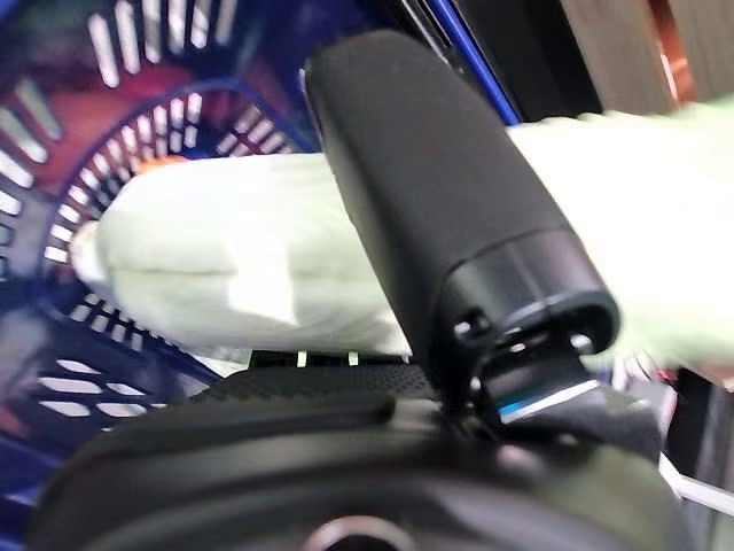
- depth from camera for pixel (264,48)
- 24.6 centimetres
